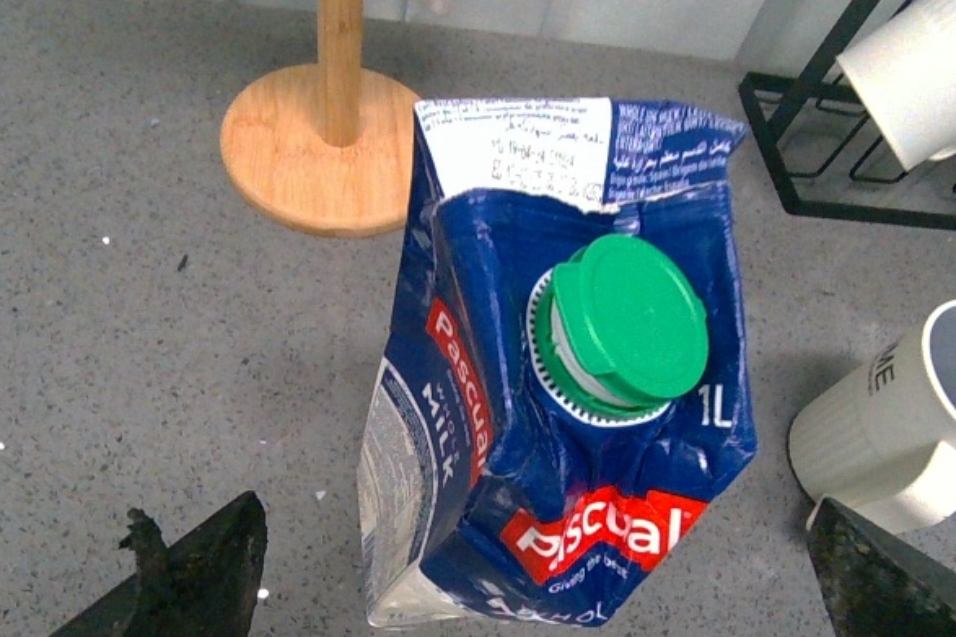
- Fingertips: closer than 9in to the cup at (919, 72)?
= nope
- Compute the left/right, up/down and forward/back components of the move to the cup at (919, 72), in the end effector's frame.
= right: 9.1in; up: 1.8in; forward: 12.2in
